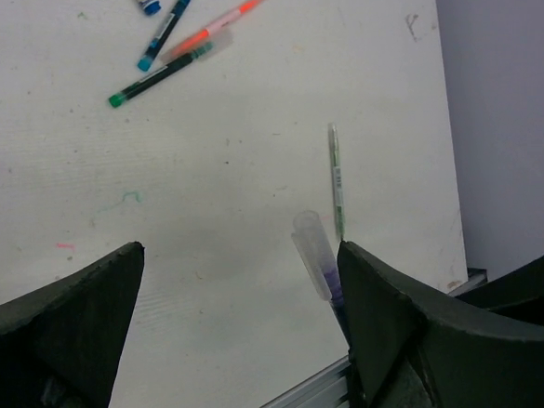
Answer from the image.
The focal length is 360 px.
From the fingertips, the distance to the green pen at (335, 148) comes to 0.317 m.
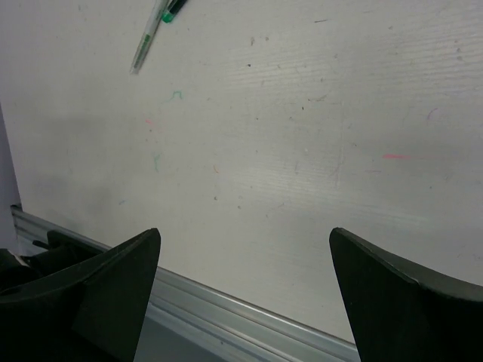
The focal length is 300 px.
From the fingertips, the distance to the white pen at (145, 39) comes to 0.285 m.
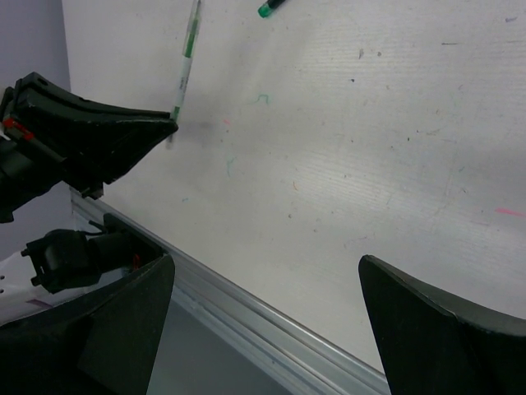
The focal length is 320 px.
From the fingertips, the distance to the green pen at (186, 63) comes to 0.202 m.
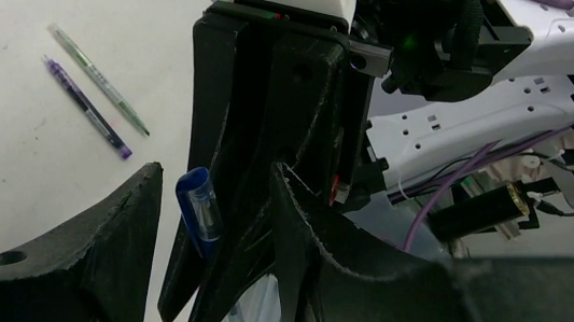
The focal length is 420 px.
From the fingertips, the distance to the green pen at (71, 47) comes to 0.321 m.
